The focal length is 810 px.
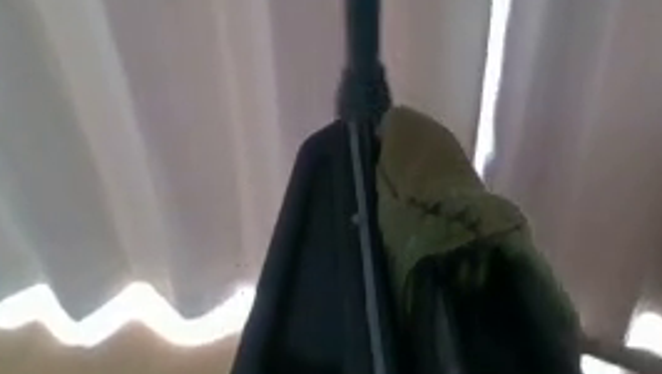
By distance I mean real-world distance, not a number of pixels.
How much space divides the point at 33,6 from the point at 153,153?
213 mm

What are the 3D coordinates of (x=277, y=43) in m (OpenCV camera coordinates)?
(-0.049, -0.132, 0.737)

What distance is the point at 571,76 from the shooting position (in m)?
0.72

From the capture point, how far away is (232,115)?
2.725ft

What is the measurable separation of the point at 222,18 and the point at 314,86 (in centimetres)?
11.8

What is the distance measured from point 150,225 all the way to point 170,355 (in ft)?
1.04

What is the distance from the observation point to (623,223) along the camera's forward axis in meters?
0.86

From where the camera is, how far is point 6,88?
84.6 cm

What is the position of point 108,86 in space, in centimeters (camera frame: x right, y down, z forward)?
(-22.7, -10.4, 81.5)

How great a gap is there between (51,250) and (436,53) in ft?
2.09

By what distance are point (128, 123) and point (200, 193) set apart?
0.432 feet

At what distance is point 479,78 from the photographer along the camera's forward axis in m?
0.72

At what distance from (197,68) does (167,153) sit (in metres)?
0.14

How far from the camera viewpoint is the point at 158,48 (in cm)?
77.1

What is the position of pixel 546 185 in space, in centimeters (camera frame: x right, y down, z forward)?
(22.5, -0.2, 84.4)

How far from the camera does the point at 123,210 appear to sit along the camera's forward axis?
988mm

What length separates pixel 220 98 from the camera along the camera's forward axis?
0.81 m

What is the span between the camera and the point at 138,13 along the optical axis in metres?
0.74
